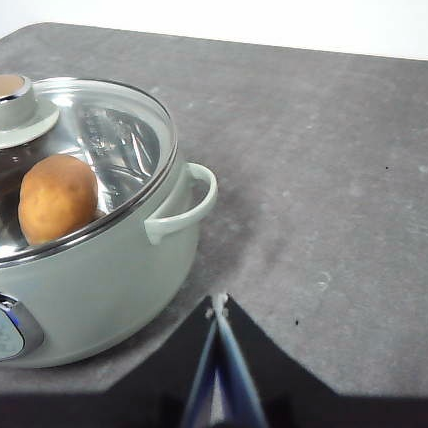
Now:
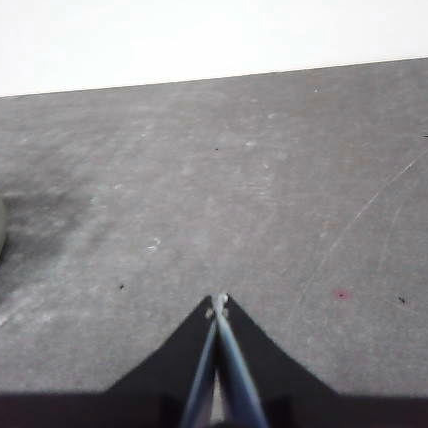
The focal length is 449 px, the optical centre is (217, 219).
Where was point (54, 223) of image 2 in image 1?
[229, 226]
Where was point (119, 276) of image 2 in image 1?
[294, 309]
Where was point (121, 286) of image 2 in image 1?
[296, 322]
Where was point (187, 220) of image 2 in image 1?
[357, 258]
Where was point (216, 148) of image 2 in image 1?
[386, 166]
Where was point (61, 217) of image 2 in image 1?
[235, 220]
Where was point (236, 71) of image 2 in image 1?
[410, 53]
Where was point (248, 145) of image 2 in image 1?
[421, 171]
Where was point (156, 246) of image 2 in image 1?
[327, 283]
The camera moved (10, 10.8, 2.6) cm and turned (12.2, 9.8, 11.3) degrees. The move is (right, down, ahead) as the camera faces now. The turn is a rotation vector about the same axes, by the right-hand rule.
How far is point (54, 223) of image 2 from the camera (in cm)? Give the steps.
Match in image 1: (229, 226)
Lens distortion: small
With the camera's turn undone = (229, 226) rotated by (-12.2, -9.8, -11.3) degrees = (162, 329)
Parallax in x = 162 - 54 = 108 px
Pixels from centre = 162 - 217 = -55 px
Depth = (focal length · move right - pixels from centre · move ahead) / parallax = (449 · 10 - (-55) · 2.6) / 108 = (4490 - (-143)) / 108 = 4633 / 108 = 42.9 cm
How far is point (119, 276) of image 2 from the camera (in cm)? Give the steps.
Match in image 1: (294, 309)
Lens distortion: small
With the camera's turn undone = (294, 309) rotated by (-12.2, -9.8, -11.3) degrees = (246, 401)
Parallax in x = 246 - 119 = 127 px
Pixels from centre = 246 - 217 = 29 px
Depth = (focal length · move right - pixels from centre · move ahead) / parallax = (449 · 10 - 29 · 2.6) / 127 = (4490 - 75.4) / 127 = 4414.6 / 127 = 34.8 cm
